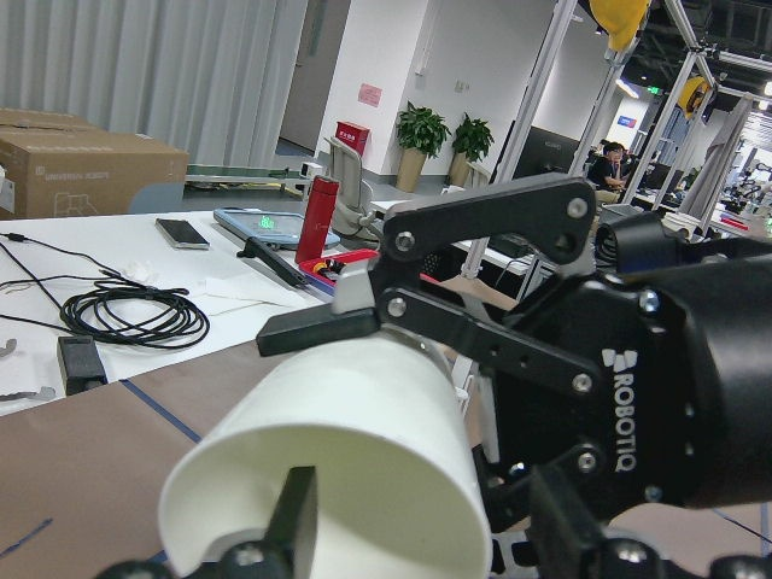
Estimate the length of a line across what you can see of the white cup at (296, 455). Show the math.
Physical size ≈ 7.6 cm
Endpoints: (187, 455), (469, 455)
Size in the image = 469 − 187 = 282 px
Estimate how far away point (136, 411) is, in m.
0.624
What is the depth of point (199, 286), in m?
1.121
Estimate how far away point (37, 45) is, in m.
3.014
